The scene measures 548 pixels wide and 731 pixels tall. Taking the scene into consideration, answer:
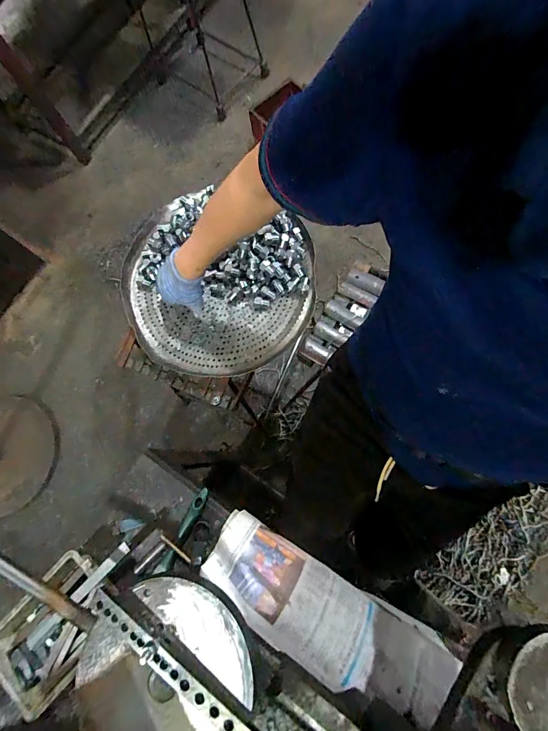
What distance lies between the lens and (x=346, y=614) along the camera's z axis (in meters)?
0.455

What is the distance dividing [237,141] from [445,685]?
201.9 cm

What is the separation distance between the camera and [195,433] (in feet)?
4.314

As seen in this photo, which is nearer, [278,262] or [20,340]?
[278,262]

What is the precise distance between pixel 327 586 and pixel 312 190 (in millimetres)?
498

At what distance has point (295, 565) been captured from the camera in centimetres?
47.8

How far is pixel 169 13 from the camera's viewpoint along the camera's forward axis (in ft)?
5.658

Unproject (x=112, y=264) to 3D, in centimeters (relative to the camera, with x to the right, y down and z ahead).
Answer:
(-71.6, -44.9, 149.9)

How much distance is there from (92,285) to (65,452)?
2.372ft

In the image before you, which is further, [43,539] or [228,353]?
[43,539]

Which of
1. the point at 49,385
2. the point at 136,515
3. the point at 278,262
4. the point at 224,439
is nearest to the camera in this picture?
the point at 136,515

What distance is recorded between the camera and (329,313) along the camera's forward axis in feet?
2.320

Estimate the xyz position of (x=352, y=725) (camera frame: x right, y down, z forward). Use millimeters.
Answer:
(80, 367, 344)

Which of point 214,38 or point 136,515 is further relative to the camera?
point 214,38

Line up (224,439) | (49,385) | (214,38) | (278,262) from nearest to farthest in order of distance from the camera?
(278,262)
(224,439)
(49,385)
(214,38)

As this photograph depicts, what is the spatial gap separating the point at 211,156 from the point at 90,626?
1802 mm

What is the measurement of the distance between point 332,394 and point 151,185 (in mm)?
1509

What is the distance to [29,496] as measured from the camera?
1285 mm

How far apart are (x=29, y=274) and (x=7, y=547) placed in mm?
1111

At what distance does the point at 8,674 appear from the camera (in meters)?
0.457

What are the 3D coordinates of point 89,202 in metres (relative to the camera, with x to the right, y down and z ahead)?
(-0.872, -0.772, 1.597)

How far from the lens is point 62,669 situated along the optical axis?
0.462 meters

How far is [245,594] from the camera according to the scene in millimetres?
447
